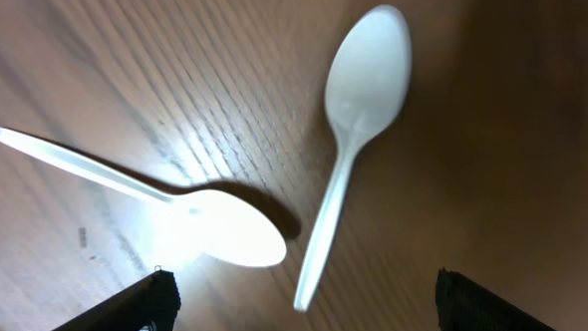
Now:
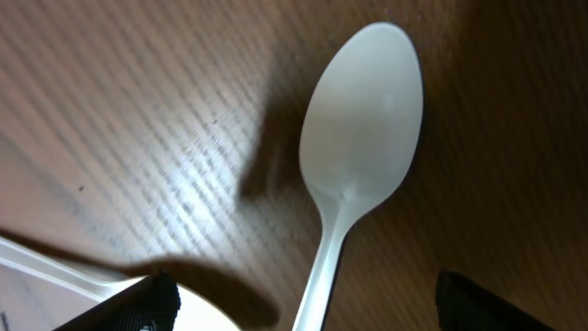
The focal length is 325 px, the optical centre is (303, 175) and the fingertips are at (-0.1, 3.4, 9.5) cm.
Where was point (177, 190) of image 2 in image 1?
[234, 125]
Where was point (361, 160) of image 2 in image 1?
[366, 101]
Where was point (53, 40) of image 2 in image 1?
[155, 11]
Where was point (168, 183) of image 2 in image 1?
[228, 120]
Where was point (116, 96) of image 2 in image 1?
[196, 53]
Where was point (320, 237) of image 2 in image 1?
[336, 159]
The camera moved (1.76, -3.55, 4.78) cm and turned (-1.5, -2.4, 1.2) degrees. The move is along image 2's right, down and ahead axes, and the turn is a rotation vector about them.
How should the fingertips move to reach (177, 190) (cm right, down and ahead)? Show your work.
Same point in image 1: (234, 125)
Lens distortion: small
Corrected for the turn = (234, 125) rotated by (1.5, 2.4, -1.2) degrees = (247, 118)
Parallax in y = 118 - 190 = -72 px
Pixels from centre = 118 - 175 = -57 px
Depth = (focal length × move down - pixels from centre × move ahead) / parallax = (325 × (-3.55) - (-57) × 4.78) / (-72) = (-1153.75 - (-272.46)) / (-72) = -881.29 / (-72) = 12.2 cm
Right of the camera = (x - centre x) × depth / focal length = (177 - 303) × 12.2 / 325 = -4.7 cm
Down from the camera = (y - centre y) × depth / focal length = (190 - 175) × 12.2 / 325 = 0.6 cm
Offset = (right, down, depth) - fingertips = (-4.7, 0.6, 12.2) - (-0.1, 3.4, 9.5) = (-4.6, -2.8, 2.7) cm
Would the fingertips close on that exact spot? no
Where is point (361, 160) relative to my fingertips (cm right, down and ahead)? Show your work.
Same point in image 1: (366, 101)
Lens distortion: small
Corrected for the turn = (366, 101) rotated by (1.5, 2.4, -1.2) degrees = (379, 90)
Parallax in y = 90 - 160 = -70 px
Pixels from centre = 90 - 175 = -85 px
Depth = (focal length × move down - pixels from centre × move ahead) / parallax = (325 × (-3.55) - (-85) × 4.78) / (-70) = (-1153.75 - (-406.3)) / (-70) = -747.45 / (-70) = 10.7 cm
Right of the camera = (x - centre x) × depth / focal length = (361 - 303) × 10.7 / 325 = 1.9 cm
Down from the camera = (y - centre y) × depth / focal length = (160 - 175) × 10.7 / 325 = -0.5 cm
Offset = (right, down, depth) - fingertips = (1.9, -0.5, 10.7) - (-0.1, 3.4, 9.5) = (2.0, -3.9, 1.2) cm
Would the fingertips close on that exact spot? no
